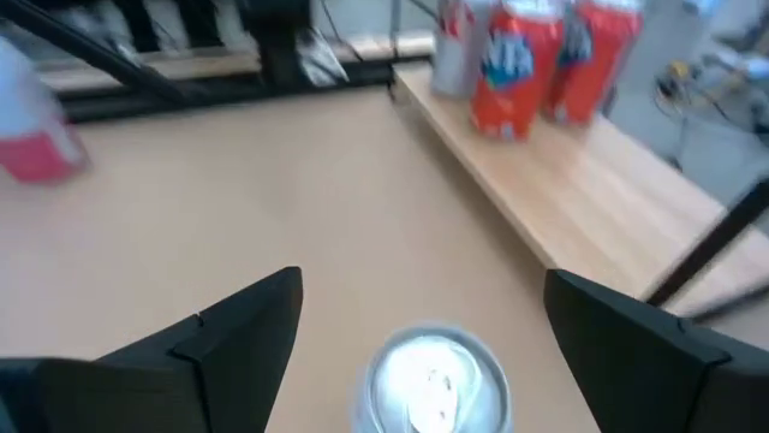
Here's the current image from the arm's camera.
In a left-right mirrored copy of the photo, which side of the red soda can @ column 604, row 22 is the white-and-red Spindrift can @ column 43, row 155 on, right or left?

right

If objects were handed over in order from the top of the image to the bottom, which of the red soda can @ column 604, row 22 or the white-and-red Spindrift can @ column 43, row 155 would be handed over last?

the white-and-red Spindrift can

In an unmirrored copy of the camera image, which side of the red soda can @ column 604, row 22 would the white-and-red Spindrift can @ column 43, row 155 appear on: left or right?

left

